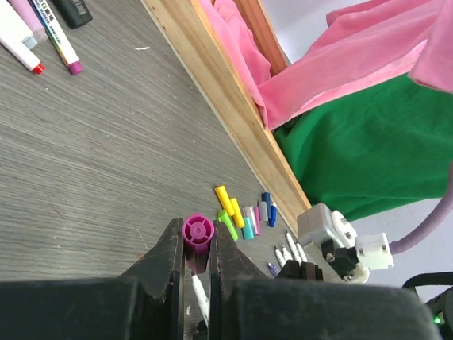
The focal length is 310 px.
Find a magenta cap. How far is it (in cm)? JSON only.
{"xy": [197, 229], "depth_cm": 12.0}
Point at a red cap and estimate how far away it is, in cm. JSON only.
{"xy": [39, 69], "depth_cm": 21.5}
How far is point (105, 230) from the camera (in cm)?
24.4
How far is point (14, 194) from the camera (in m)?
0.192
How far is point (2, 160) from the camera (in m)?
0.190
